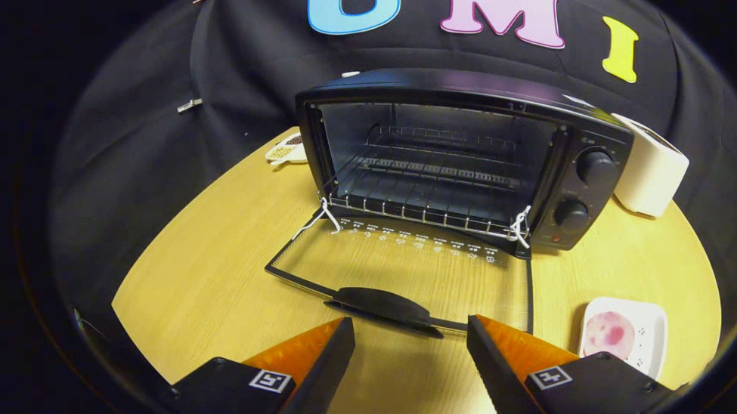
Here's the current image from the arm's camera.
How far does the camera sit from the spot at pixel 400,390? Give it in centimeters. A rough figure will do. Tell me briefly. About 16 centimeters from the camera.
At what distance from the camera does the counter at 225,278 appear? Give it in centimeters. A rough figure will do. Tell me briefly. Around 30 centimeters.
quick q: the spot at pixel 289,161 under 36 centimeters from the cam? Yes or no? no
What's the camera's distance to the spot at pixel 515,316? Give it in centimeters. A rough figure will do. Tell me briefly. It's 20 centimeters away.
Is the spot at pixel 488,282 further back in the scene than the spot at pixel 319,180? Yes or no? no
What distance is the spot at pixel 501,267 from the camera at? Give it in centimeters. A rough figure will do. Tell me briefly. Looks like 25 centimeters.
What's the z-distance of the spot at pixel 259,264 from the camera? Give it in centimeters. A rough figure will do. Tell me briefly. Estimated at 31 centimeters.
